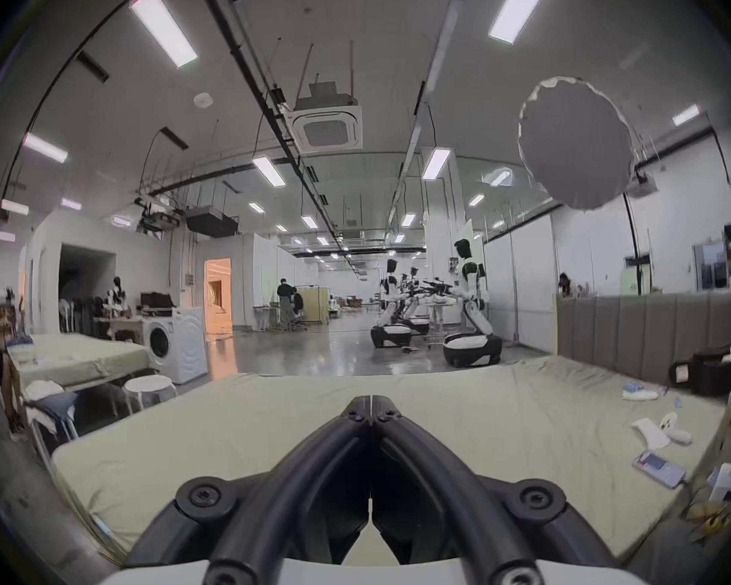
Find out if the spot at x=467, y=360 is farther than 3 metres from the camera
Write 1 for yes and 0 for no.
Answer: 0
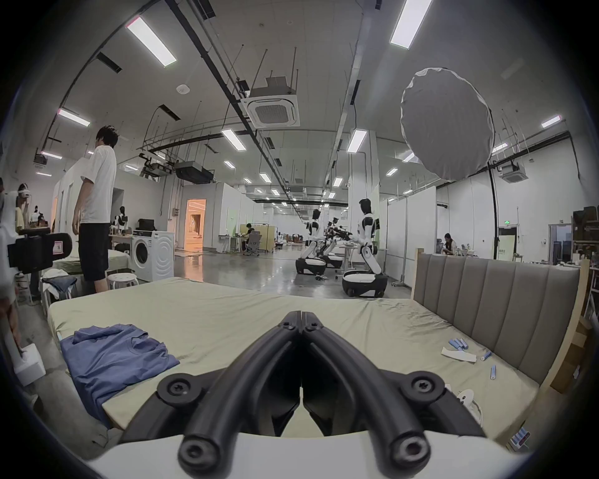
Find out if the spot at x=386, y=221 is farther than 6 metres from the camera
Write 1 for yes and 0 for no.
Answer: 0
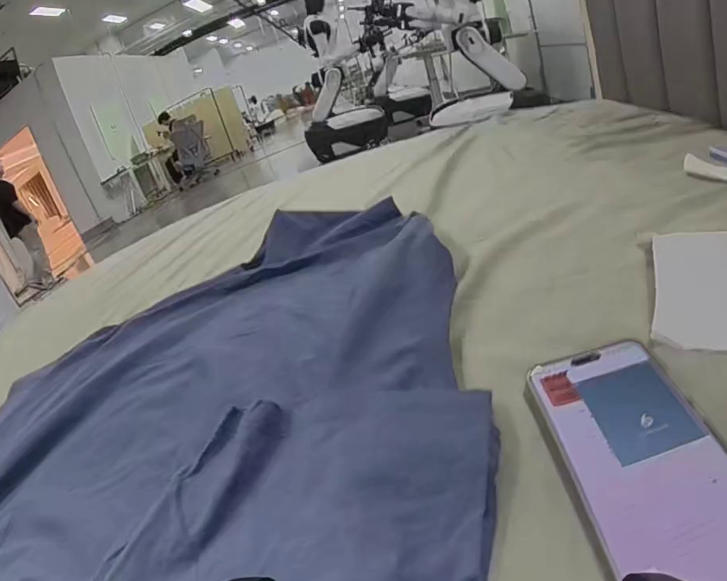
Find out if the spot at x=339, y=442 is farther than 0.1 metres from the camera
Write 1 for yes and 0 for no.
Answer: 1
